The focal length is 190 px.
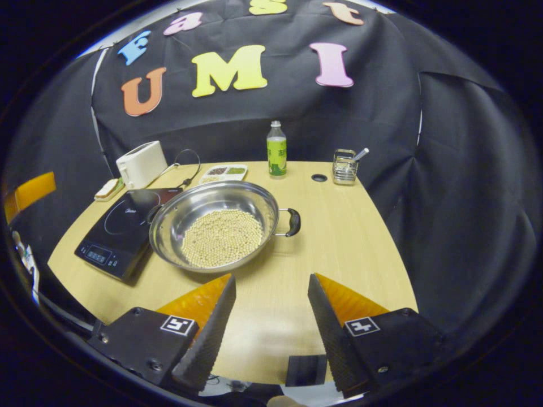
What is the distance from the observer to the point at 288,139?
78.3 centimetres

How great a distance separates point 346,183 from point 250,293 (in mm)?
465

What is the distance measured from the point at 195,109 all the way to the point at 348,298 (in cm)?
93.8

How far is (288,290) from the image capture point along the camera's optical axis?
268mm

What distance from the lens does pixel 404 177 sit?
752 mm

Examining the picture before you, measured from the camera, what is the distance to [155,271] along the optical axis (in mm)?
297

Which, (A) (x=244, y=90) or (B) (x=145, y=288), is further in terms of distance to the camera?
(A) (x=244, y=90)

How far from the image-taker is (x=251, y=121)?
0.74 m

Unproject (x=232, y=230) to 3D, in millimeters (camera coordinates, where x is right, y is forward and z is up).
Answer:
(-87, 394, -68)

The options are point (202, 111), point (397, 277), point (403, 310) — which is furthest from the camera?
point (202, 111)

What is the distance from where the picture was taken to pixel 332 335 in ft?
0.22

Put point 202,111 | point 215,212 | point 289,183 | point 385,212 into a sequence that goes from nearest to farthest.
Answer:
point 215,212
point 289,183
point 202,111
point 385,212

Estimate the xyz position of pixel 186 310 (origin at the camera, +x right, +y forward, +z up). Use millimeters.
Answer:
(-50, 81, -71)

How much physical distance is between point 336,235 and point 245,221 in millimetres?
206

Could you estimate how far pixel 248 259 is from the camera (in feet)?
0.87

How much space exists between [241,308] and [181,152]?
0.89 meters

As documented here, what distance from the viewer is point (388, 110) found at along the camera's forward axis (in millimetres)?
596

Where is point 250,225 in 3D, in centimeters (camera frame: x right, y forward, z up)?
(-4.6, 39.8, -5.5)

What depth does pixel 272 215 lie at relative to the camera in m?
0.35

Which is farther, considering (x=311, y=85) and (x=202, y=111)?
(x=202, y=111)

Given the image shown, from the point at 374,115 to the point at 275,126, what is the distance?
0.50m

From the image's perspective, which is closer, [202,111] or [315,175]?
[315,175]

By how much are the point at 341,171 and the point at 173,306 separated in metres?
0.56
